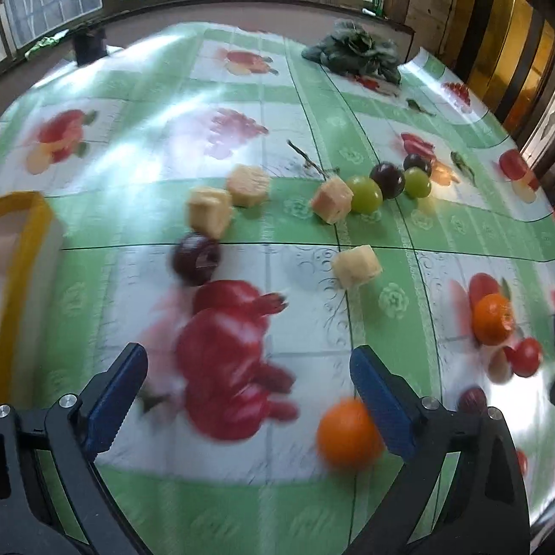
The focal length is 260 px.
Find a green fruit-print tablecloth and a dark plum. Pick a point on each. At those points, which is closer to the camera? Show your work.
Green fruit-print tablecloth: pixel (392, 239), depth ≈ 17.0 cm
Dark plum: pixel (196, 258), depth ≈ 13.4 cm
Comparison: 13.4 < 17.0
Closer: dark plum
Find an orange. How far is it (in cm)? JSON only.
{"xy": [350, 436], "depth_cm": 9.3}
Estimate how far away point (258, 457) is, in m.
0.11
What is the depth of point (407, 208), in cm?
18.5
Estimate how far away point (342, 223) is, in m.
0.17
